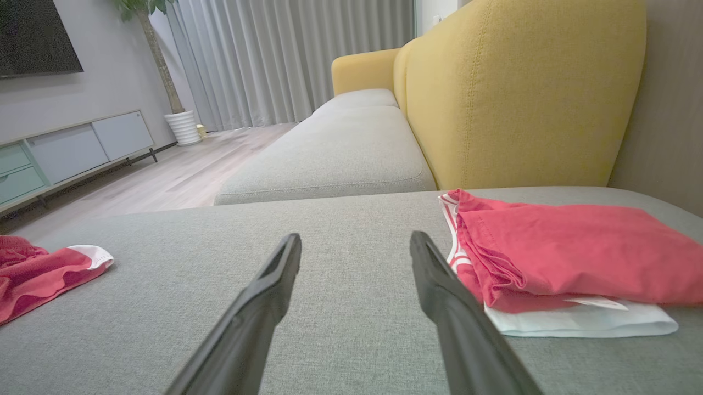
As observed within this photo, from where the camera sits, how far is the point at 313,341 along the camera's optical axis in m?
0.208

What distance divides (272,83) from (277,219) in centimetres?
378.1

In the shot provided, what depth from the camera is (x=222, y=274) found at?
0.953 feet

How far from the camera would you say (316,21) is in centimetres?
321.8

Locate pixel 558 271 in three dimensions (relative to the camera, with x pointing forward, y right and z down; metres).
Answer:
(0.195, 0.152, 0.039)

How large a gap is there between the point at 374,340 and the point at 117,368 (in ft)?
0.684

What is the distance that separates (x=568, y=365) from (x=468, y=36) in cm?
50.8

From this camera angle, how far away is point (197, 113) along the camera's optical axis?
381.1cm

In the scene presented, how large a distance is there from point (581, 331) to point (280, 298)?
219mm

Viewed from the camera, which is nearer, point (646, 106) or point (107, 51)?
point (646, 106)

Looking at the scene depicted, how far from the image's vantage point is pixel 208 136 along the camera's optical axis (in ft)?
11.821

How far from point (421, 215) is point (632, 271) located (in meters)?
0.206

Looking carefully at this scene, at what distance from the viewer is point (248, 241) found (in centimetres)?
34.4

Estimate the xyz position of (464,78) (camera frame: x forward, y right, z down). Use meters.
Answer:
(0.477, 0.201, -0.253)

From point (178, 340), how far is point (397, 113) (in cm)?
128.3

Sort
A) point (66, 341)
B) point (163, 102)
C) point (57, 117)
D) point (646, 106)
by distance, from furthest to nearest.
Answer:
point (163, 102), point (57, 117), point (646, 106), point (66, 341)

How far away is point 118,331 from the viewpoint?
241 mm

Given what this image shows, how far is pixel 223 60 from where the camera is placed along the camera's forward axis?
3.491 meters

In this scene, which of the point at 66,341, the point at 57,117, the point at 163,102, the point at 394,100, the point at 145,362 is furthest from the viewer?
the point at 163,102

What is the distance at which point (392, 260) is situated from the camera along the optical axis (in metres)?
0.276

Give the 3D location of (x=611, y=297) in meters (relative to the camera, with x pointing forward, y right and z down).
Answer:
(0.189, 0.189, 0.057)

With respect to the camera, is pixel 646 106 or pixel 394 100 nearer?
pixel 646 106

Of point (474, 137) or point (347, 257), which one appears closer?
point (347, 257)
